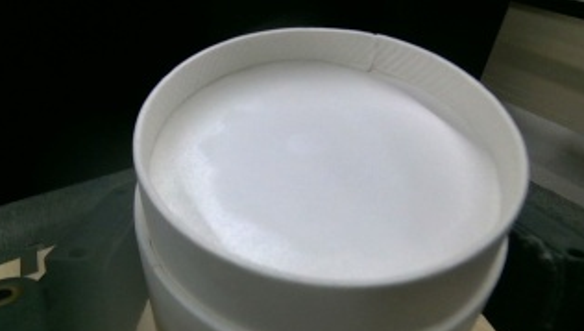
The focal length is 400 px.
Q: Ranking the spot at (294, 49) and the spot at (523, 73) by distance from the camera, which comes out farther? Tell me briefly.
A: The spot at (523, 73), I'd say.
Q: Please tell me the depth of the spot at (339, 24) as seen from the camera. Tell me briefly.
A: It's 120.3 cm away.
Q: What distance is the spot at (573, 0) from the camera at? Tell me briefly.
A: It's roughly 101.9 cm from the lens.
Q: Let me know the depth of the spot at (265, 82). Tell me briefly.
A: Somewhere near 9.7 cm.
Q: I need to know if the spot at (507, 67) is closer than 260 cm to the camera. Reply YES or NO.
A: YES
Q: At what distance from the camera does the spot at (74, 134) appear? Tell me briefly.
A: It's roughly 111.1 cm from the lens.
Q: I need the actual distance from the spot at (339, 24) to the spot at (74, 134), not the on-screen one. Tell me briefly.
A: Looks like 82.8 cm.
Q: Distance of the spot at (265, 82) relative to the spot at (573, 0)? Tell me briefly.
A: That's roughly 120.9 cm.
